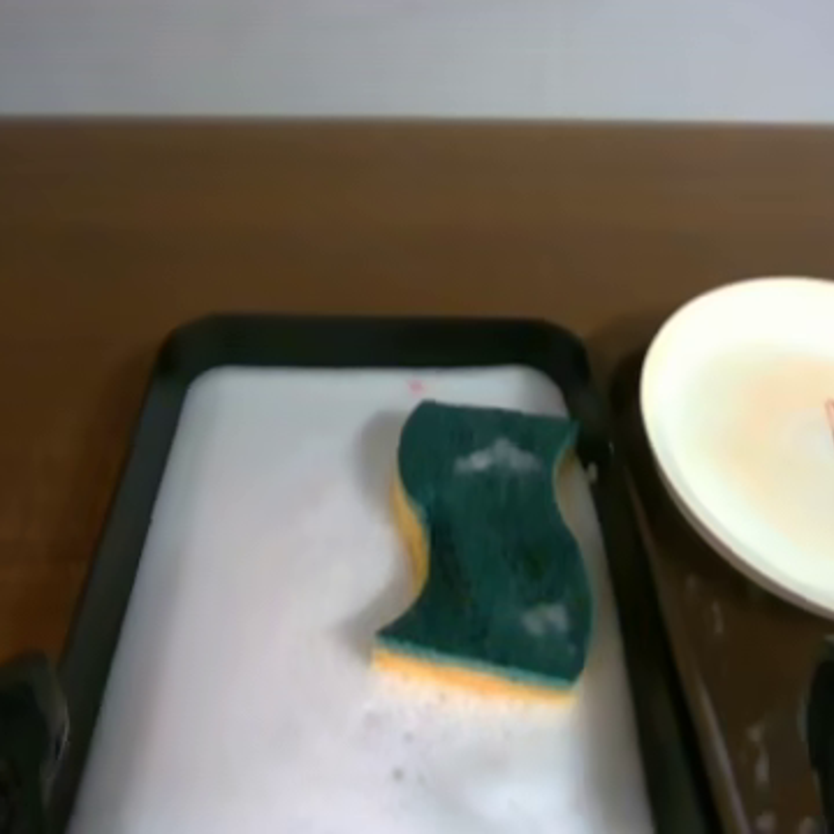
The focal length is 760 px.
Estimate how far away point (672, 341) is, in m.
0.350
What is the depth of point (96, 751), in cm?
22.9
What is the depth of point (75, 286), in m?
0.412
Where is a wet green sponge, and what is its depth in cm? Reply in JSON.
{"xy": [494, 626], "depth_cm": 24.4}
